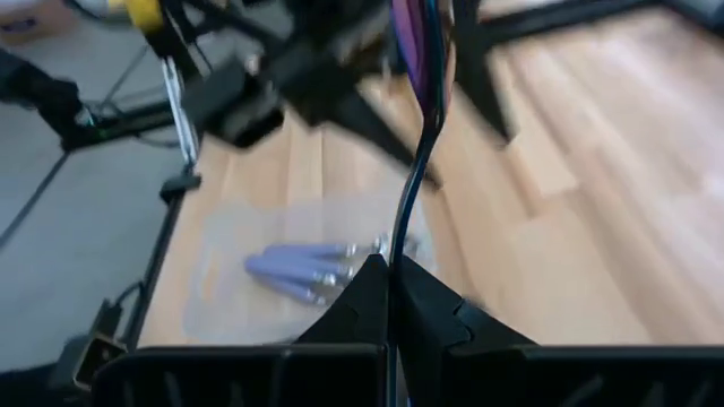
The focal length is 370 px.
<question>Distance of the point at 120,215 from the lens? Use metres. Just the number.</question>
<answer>0.508</answer>
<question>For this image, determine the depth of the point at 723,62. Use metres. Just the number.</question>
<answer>0.440</answer>
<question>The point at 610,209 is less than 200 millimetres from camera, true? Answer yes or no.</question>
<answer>no</answer>
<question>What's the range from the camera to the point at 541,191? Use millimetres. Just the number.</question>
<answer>377</answer>
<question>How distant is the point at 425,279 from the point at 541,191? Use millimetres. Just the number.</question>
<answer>338</answer>
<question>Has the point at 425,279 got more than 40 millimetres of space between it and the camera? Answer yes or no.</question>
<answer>yes</answer>
